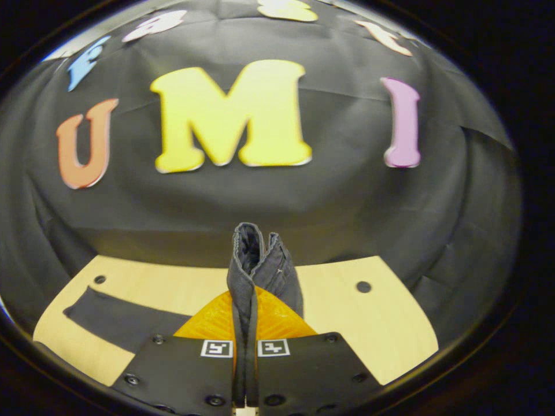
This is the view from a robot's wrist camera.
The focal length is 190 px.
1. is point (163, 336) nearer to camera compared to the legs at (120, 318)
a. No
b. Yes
b
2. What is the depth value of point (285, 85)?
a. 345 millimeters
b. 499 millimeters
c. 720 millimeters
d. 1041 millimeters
a
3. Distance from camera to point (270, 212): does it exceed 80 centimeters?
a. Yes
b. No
b
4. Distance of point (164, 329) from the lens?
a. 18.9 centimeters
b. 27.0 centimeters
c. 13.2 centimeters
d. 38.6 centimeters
b
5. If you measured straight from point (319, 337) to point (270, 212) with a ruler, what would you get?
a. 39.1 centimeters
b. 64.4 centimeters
a
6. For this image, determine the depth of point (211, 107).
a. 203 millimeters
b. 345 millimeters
b
